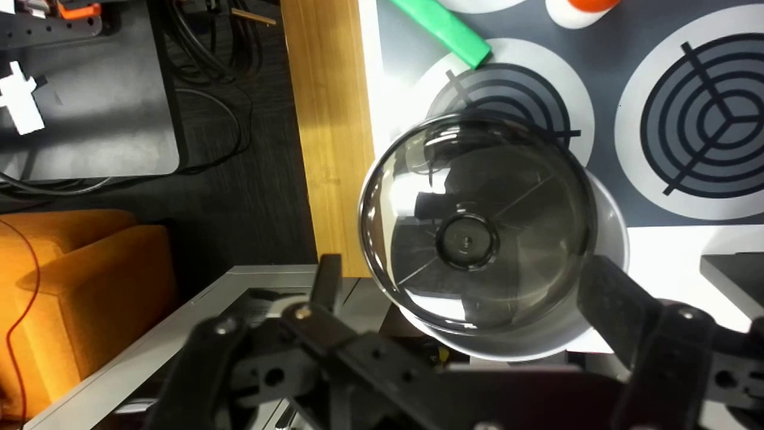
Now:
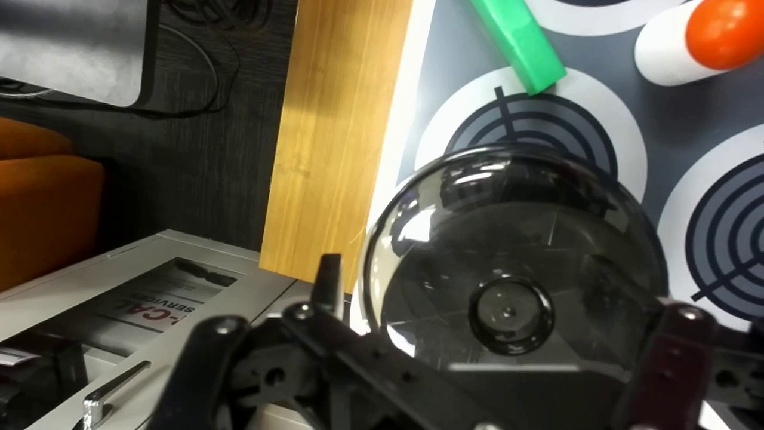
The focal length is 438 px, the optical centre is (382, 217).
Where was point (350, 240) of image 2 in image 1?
hidden
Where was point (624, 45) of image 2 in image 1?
[538, 5]
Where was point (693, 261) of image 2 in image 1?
[654, 162]
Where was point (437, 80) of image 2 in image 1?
[398, 81]
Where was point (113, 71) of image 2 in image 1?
[154, 148]
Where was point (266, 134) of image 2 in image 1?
[293, 156]
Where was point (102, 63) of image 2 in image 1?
[144, 143]
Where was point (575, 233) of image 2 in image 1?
[519, 171]
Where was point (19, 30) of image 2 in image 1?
[76, 138]
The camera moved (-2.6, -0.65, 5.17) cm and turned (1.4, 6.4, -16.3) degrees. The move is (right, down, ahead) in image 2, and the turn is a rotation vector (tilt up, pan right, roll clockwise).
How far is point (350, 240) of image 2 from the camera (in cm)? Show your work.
Same point in image 1: hidden, so can't triangulate
Depth ≈ 81.1 cm
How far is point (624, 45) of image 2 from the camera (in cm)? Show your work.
Same point in image 1: (538, 5)
Lens distortion: small
With the camera's turn undone = (538, 5) rotated by (-1.4, -6.4, 16.3) degrees = (533, 69)
Shift in x = 533 - 624 = -91 px
Pixels from centre = 533 - 382 = 151 px
Depth = (focal length · move right - pixels from centre · move ahead) / shift = (438 · (-2.6) - 151 · 5.17) / (-91) = (-1138.8 - 780.67) / (-91) = -1919.47 / (-91) = 21.1 cm
